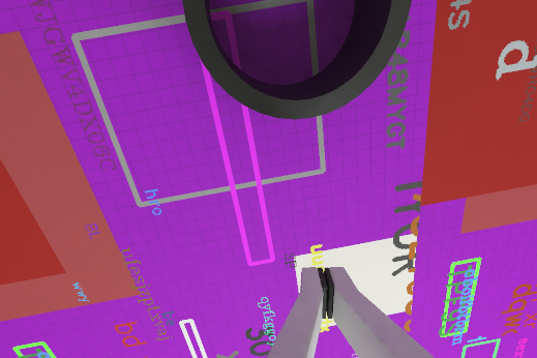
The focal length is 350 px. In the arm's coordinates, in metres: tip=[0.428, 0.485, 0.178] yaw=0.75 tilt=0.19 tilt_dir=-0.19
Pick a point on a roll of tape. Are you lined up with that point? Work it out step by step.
Roll of tape: at (332, 82)
Where the gripper would land: (287, 188)
Offset right in the image ~ 0.017 m
Offset up in the image ~ 0.070 m
Image right, in the arm's axes = (cos(yaw), sin(yaw)) = (cos(0.75), sin(0.75)) = (0.732, 0.682)
Image up, in the arm's axes = (-sin(yaw), cos(yaw)) = (-0.682, 0.732)
Move = offset right * image right + offset up * image up = 0.017 * (0.732, 0.682) + 0.070 * (-0.682, 0.732) = (-0.035, 0.063) m
New position = tip + move = (0.428, 0.485) + (-0.035, 0.063) = (0.393, 0.548) m
Length of the move = sqrt((-0.035)**2 + 0.063**2) = 0.072 m
Lined up (within 0.02 m)? 0.072 >= 0.02, so no
